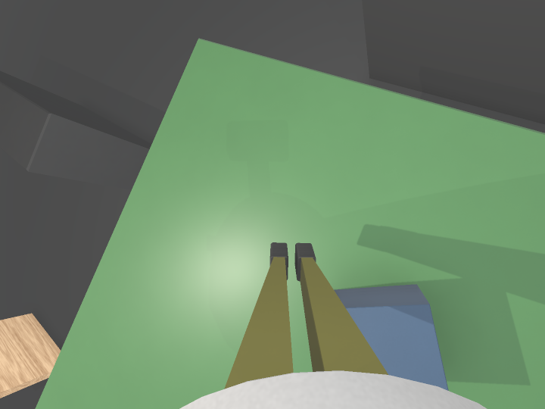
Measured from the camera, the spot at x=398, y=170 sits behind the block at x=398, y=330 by 6.3 centimeters.
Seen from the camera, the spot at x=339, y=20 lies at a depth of 96.0 centimeters.
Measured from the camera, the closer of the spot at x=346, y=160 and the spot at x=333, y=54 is the spot at x=346, y=160.
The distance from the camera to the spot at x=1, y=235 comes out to 167.9 centimeters.
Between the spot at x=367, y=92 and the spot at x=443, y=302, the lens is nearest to the spot at x=443, y=302.
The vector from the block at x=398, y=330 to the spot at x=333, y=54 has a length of 102.6 centimeters.
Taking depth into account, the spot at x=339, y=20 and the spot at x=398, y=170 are 100.0 centimeters apart.
